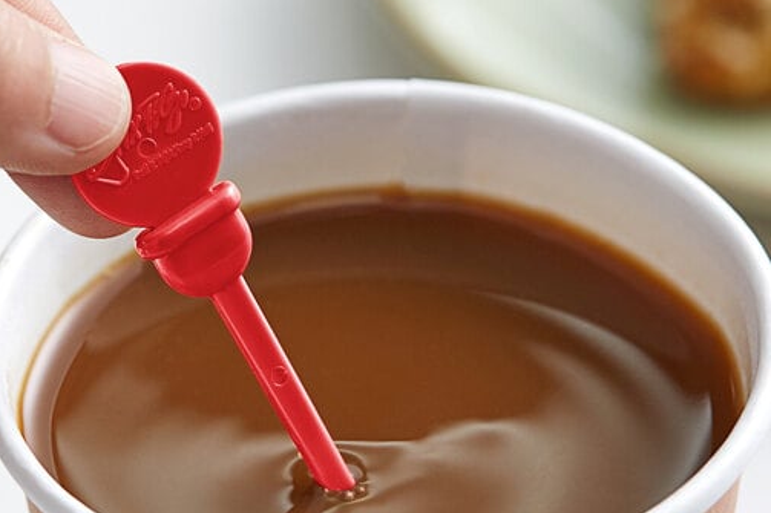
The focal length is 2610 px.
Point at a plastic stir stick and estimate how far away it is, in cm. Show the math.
Location: (201, 238)
Edge pixels: (121, 66), (330, 489)
Apparent size = sqrt((330 - 121)**2 + (489 - 66)**2) = 472 px
Physical size ~ 5.2 cm
Depth = focal length * physical size / apparent size = 2610 * 5.2 / 472 = 28.8 cm
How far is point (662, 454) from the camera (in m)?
0.305
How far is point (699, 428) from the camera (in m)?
0.312
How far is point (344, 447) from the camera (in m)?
0.305
